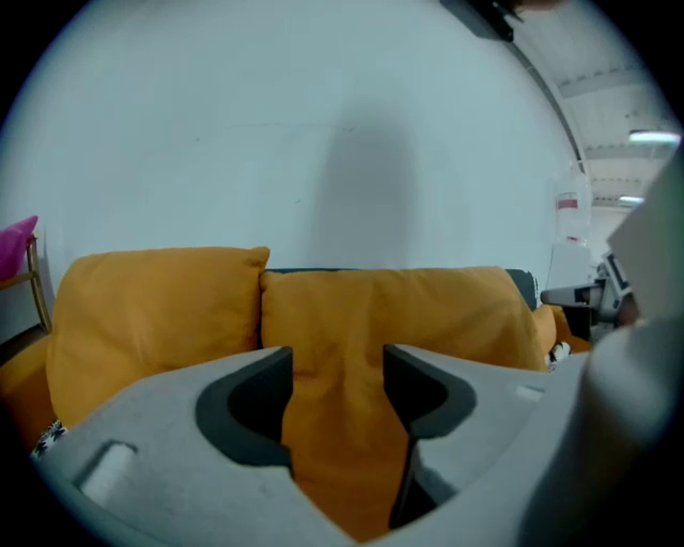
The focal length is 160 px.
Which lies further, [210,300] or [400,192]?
[400,192]

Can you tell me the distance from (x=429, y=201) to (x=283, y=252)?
1.134 feet

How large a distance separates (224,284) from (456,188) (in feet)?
1.736

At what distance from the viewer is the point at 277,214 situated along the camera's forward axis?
0.929 ft

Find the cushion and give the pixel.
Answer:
(406, 309)

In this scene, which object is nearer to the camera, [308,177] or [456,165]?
[308,177]

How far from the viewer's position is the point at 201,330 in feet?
0.426

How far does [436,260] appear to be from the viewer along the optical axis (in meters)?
0.365

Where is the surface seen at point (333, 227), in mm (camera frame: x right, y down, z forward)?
(-14, -88, 307)

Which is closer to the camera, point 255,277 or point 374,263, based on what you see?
point 255,277

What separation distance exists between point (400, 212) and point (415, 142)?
184mm

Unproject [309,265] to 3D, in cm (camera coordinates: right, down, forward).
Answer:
(-6.2, -1.3, 30.8)

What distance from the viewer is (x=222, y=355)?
0.449 feet

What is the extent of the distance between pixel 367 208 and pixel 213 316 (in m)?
0.310

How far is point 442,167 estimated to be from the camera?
1.073 ft

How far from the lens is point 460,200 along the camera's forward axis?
0.354 metres

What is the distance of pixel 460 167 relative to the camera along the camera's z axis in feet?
1.100

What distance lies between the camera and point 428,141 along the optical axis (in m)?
0.306
